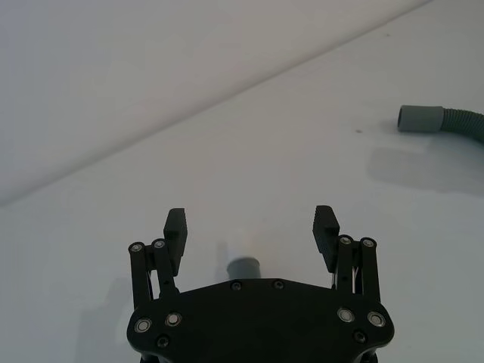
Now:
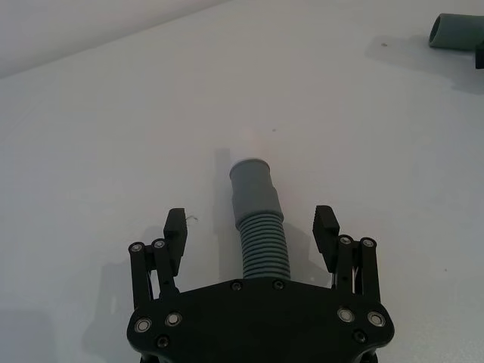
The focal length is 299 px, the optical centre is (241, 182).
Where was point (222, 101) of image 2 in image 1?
[221, 200]
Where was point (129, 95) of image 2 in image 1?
[145, 196]
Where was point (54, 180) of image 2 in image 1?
[86, 279]
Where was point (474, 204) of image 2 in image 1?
[439, 284]
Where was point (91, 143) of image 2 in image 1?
[115, 243]
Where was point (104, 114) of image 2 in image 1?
[125, 215]
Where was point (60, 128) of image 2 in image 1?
[90, 230]
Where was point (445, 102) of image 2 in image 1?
[413, 183]
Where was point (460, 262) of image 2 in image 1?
[426, 343]
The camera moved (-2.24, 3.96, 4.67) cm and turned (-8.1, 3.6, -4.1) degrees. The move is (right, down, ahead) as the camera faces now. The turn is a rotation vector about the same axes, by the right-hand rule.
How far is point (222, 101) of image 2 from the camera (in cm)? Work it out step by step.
Match in image 1: (221, 200)
Lens distortion: small
Corrected for the turn = (221, 200) rotated by (8.1, -3.6, 4.1) degrees = (202, 155)
Disparity in y = 155 − 101 = 54 px
Pixels from centre = 155 − 182 = -27 px
Depth = (focal length × move down − pixels from centre × move ahead) / disparity = (299 × 3.96 − (-27) × 4.67) / 54 = (1184.04 − (-126.09)) / 54 = 1310.13 / 54 = 24.3 cm
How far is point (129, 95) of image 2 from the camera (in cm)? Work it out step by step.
Match in image 1: (145, 196)
Lens distortion: small
Corrected for the turn = (145, 196) rotated by (8.1, -3.6, 4.1) degrees = (124, 146)
Disparity in y = 146 − 95 = 51 px
Pixels from centre = 146 − 182 = -36 px
Depth = (focal length × move down − pixels from centre × move ahead) / disparity = (299 × 3.96 − (-36) × 4.67) / 51 = (1184.04 − (-168.12)) / 51 = 1352.16 / 51 = 26.5 cm
